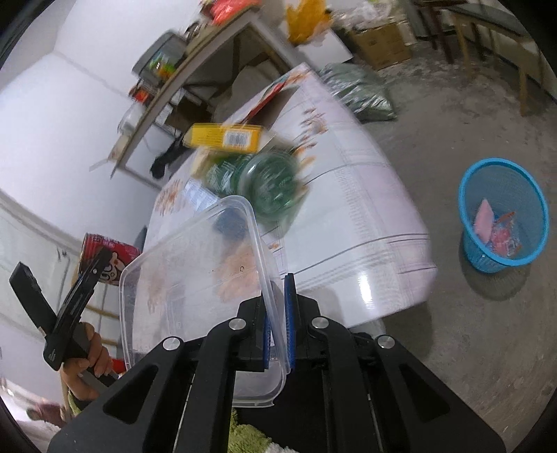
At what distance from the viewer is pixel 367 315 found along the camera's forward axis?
14.0 cm

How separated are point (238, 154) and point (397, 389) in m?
0.258

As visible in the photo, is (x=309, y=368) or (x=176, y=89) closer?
(x=309, y=368)

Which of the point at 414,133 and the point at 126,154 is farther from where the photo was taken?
the point at 126,154

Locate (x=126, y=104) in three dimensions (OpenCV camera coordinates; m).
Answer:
(-1.632, -1.373, 1.607)

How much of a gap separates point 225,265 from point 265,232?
80 mm

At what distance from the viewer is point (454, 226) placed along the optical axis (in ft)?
1.531

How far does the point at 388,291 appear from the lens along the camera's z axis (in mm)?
139

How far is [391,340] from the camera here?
6.3 cm

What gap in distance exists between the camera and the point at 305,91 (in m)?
0.358

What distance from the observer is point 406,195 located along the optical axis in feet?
0.656

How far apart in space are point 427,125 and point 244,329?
3.144 ft

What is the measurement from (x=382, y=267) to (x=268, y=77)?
1.399m

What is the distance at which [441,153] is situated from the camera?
563 mm

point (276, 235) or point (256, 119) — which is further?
point (256, 119)

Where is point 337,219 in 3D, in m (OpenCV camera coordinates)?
(0.057, -0.011, 0.194)

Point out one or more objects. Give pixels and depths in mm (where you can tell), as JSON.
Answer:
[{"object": "clear plastic container", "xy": [194, 279]}, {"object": "blue mesh wastebasket", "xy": [504, 215]}, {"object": "green plastic bottle", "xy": [268, 185], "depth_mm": 205}, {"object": "yellow box", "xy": [226, 137], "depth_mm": 242}]

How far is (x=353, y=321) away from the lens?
144 millimetres
